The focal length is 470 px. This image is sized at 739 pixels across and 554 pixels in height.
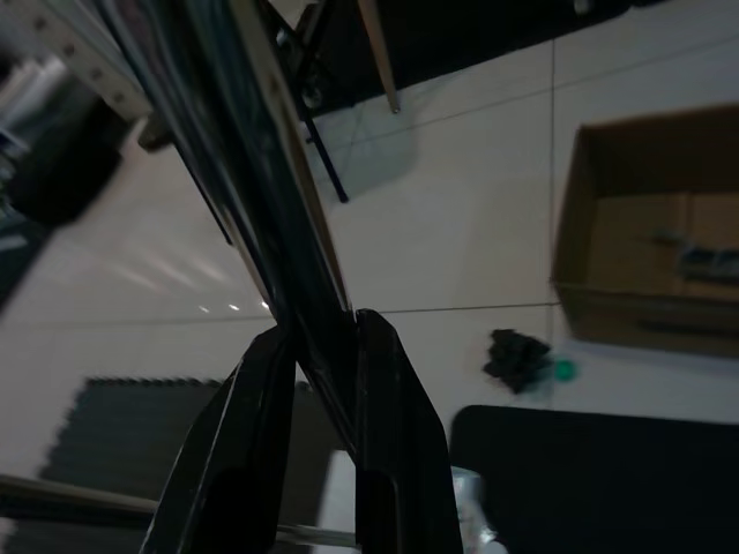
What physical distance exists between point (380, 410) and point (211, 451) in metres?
0.03

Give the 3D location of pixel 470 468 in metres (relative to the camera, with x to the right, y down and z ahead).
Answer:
(0.159, 0.308, 0.760)

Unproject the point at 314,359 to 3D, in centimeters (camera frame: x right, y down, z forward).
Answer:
(-1.2, 1.6, 9.4)

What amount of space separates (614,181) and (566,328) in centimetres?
28.0

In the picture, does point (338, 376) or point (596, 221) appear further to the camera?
point (596, 221)

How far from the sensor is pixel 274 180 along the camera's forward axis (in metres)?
0.07

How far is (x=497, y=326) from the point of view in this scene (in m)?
0.86

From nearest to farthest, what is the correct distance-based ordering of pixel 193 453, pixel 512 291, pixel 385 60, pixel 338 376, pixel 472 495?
pixel 193 453 → pixel 338 376 → pixel 472 495 → pixel 512 291 → pixel 385 60

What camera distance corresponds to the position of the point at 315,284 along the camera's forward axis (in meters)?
0.08

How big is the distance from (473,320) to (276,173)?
2.769 ft

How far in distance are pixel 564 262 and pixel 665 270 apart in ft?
0.65

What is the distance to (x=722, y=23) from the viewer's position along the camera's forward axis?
3.100 feet

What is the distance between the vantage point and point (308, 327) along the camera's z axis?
0.09 m

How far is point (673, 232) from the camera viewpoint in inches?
30.42

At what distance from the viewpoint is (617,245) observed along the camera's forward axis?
0.81m

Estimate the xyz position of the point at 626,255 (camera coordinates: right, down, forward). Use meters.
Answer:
(0.434, -0.042, 0.793)

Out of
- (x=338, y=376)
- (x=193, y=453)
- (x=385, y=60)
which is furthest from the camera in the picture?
(x=385, y=60)

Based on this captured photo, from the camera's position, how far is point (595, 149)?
78.2 centimetres

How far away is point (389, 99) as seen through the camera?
4.372 ft

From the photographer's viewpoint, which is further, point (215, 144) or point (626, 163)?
point (626, 163)

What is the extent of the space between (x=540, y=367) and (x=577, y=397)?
0.07 metres

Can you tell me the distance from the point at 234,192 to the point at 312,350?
0.04 metres

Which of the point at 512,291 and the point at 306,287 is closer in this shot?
the point at 306,287
